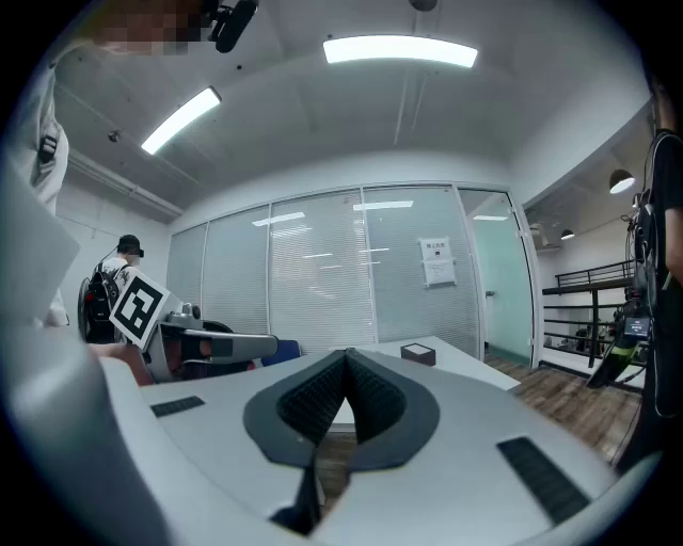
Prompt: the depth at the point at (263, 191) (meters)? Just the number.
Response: 1.90

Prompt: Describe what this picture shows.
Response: A wide-angle view past a gripper's dark jaws shows a white room with a pale table, a glass partition with blinds, bright ceiling lights and people standing at the sides.

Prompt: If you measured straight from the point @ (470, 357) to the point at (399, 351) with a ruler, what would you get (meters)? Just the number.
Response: 0.52

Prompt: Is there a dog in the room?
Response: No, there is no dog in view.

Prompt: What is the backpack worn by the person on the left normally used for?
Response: It is used for carrying things on a person's back.

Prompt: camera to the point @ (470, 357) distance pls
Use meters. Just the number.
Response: 0.79

